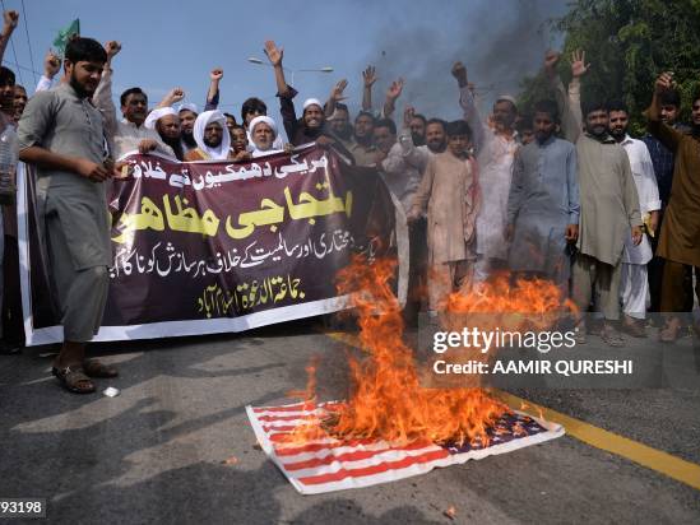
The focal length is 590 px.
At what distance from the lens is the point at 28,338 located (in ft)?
15.0

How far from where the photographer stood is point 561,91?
5.65 metres

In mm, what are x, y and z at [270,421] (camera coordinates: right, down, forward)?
(-406, 815, 3034)

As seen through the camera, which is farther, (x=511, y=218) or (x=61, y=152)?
(x=511, y=218)

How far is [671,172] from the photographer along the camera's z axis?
5.91 metres

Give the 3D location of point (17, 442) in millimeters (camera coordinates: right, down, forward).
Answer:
(-1570, 851, 2782)

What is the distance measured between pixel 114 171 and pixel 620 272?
4.50 meters

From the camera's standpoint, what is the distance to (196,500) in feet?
7.34

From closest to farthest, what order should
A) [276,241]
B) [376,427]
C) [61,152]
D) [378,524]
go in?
1. [378,524]
2. [376,427]
3. [61,152]
4. [276,241]

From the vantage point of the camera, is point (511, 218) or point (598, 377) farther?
point (511, 218)

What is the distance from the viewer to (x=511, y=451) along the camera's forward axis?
269cm

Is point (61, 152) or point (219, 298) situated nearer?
point (61, 152)

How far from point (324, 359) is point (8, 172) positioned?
2.44m

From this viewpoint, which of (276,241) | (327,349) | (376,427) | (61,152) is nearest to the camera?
(376,427)

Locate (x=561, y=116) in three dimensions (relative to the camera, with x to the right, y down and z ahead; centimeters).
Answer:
(205, -141, 573)

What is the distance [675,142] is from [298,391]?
13.6 ft

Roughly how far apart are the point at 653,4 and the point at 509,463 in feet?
21.7

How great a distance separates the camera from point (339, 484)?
233 cm

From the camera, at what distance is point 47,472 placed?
2.47 metres

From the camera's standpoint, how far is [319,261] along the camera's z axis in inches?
226

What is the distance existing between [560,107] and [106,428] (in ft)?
16.0

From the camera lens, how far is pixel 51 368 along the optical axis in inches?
166

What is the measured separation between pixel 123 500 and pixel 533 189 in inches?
179
